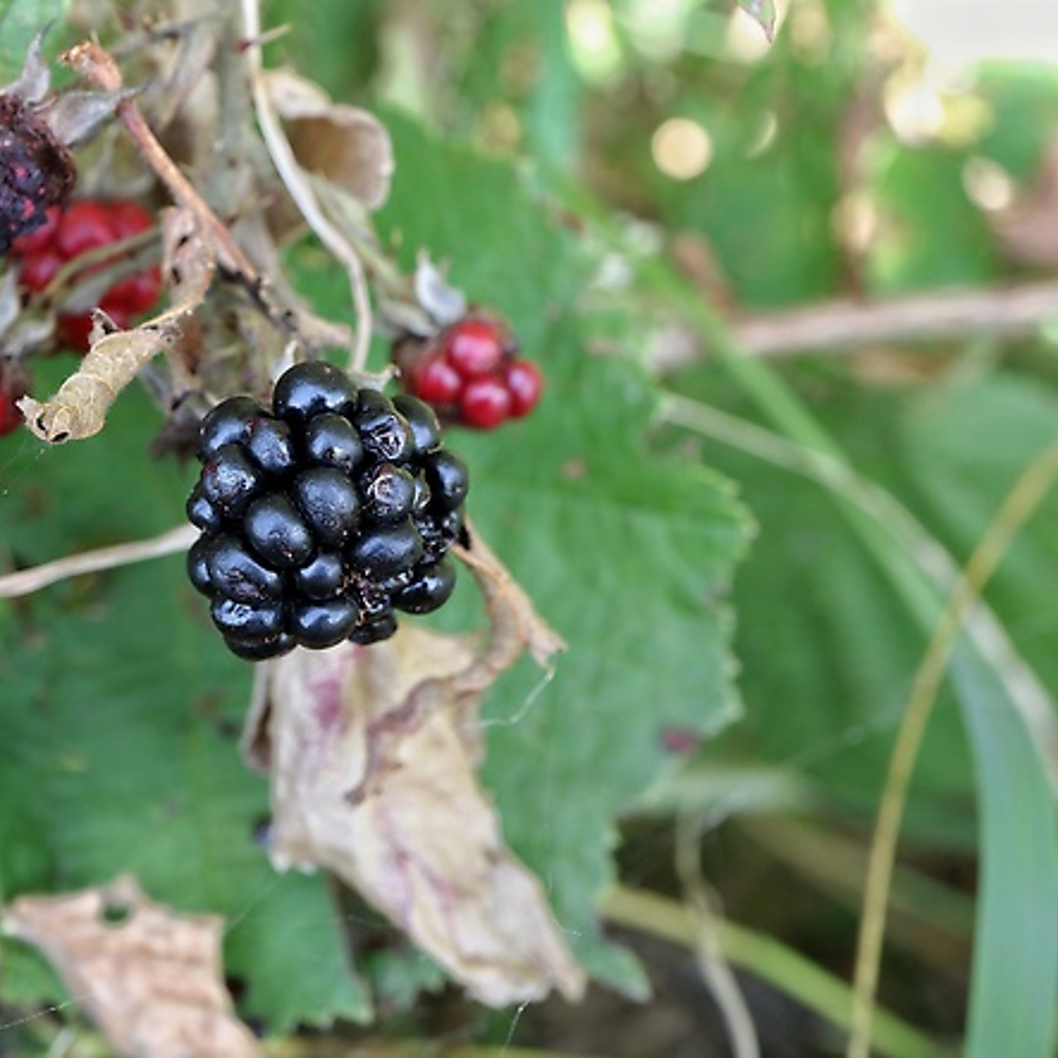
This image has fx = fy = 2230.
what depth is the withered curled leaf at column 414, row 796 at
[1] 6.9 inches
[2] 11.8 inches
[1]
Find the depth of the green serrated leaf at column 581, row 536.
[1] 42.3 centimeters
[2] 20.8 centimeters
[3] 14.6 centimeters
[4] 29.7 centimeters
[2]
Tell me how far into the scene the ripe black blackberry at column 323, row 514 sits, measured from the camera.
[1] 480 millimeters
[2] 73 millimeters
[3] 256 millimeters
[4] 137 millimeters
[4]
